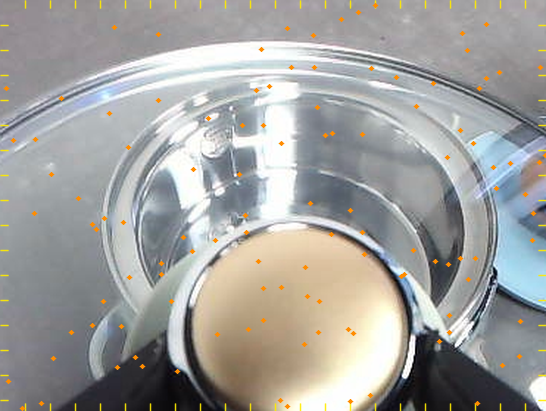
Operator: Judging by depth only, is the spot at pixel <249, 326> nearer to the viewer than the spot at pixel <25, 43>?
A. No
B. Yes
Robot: B.
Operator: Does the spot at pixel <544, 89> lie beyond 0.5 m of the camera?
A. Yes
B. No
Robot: A.
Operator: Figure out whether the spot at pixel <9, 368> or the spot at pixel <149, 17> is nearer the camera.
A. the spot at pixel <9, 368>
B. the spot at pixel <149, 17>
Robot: A.
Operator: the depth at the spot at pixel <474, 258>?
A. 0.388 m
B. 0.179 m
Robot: A.
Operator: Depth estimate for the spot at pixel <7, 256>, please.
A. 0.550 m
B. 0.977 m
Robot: A.
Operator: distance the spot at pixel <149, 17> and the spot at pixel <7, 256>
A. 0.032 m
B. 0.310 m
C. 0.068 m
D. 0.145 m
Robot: B.
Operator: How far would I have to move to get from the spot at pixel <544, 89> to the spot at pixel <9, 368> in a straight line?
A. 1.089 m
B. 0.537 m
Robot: B.
